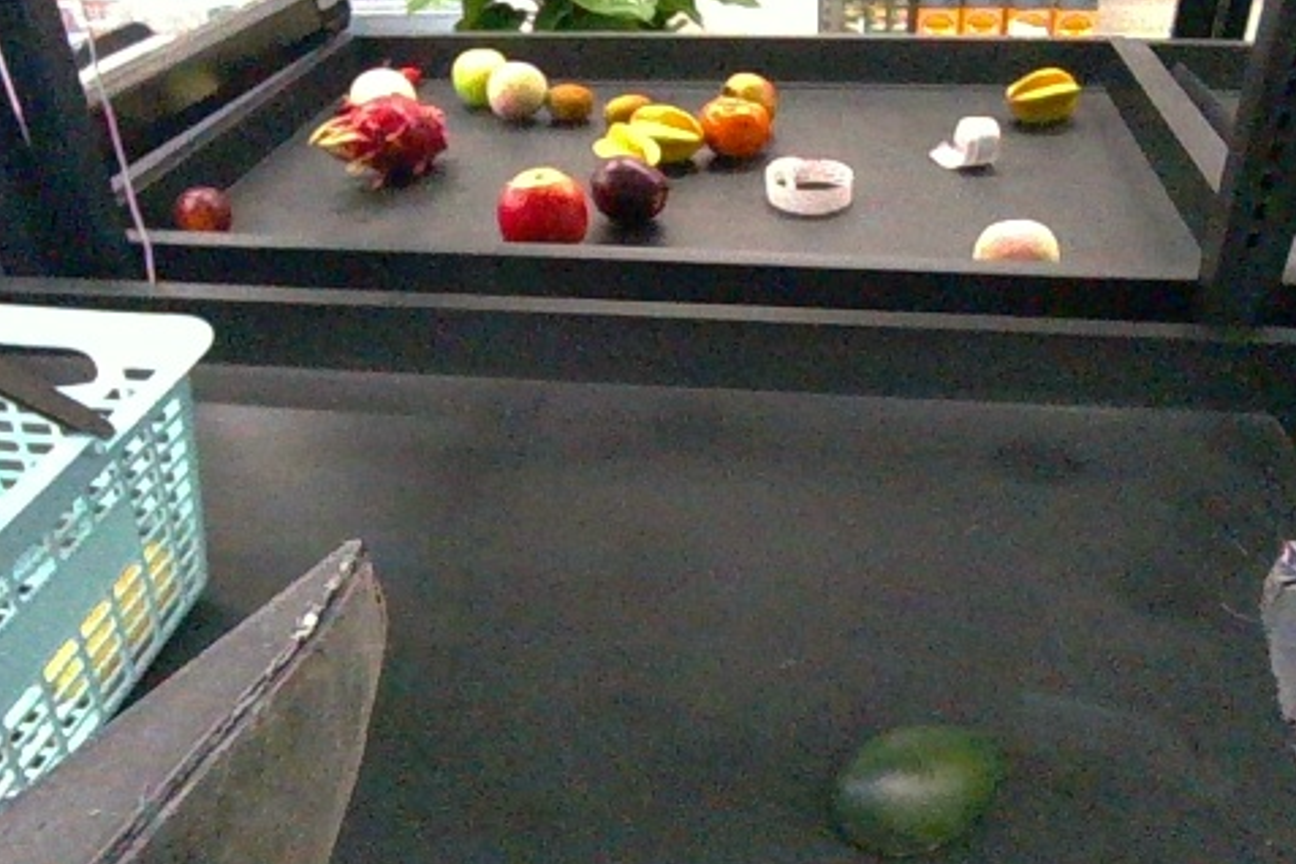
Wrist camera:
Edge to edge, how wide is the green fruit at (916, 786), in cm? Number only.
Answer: 7.8
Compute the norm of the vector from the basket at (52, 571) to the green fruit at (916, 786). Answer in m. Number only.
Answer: 0.434
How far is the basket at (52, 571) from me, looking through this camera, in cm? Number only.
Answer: 52.2
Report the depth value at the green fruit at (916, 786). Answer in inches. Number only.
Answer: 20.8
